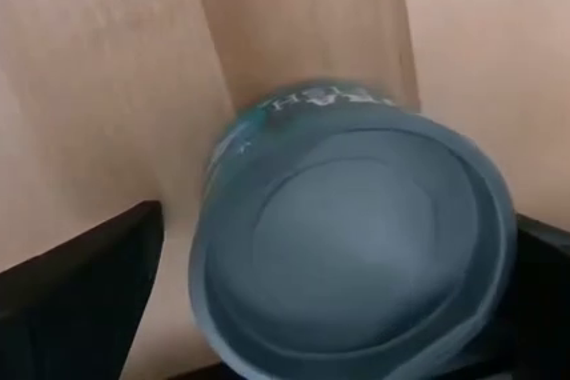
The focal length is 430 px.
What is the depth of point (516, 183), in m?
0.113
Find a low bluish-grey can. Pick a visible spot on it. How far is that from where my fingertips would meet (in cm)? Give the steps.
Where the fingertips would meet: pixel (322, 217), depth ~ 10.9 cm
Low bluish-grey can: pixel (350, 252), depth ~ 8.3 cm
Ahead = object depth - fingertip depth = 8.3 - 10.9 = -2.6 cm
Right of the fingertips ~ 0.3 cm
Down from the fingertips ~ 0.2 cm
Distance = sqrt(ahead**2 + right**2 + down**2) = sqrt((-2.6)**2 + 0.3**2 + 0.2**2) = 2.6 cm
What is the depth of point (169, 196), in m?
0.102
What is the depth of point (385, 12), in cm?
9.6
